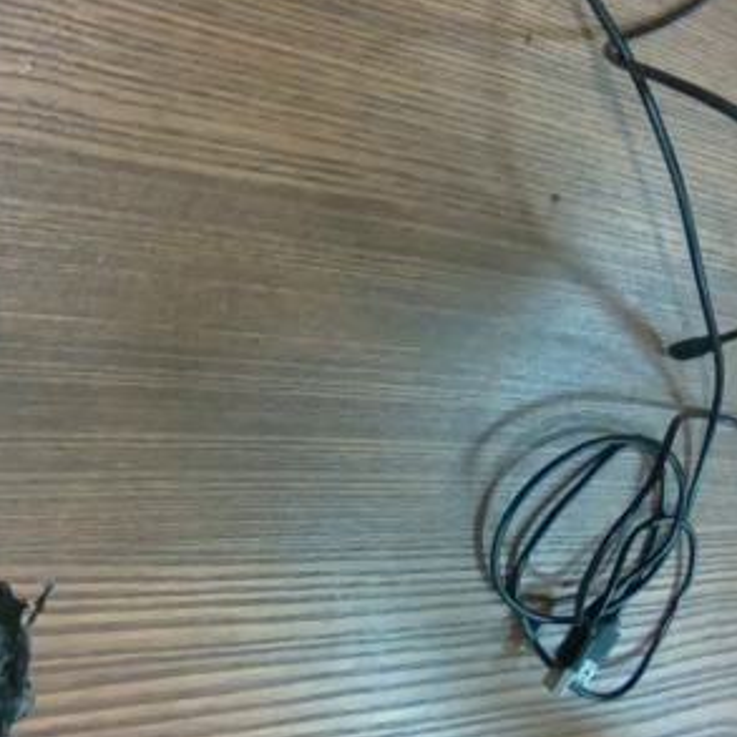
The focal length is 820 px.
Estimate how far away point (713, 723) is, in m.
0.426
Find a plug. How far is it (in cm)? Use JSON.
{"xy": [589, 642], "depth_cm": 34.9}
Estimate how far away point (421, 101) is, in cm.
25.8
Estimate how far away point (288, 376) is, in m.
0.262
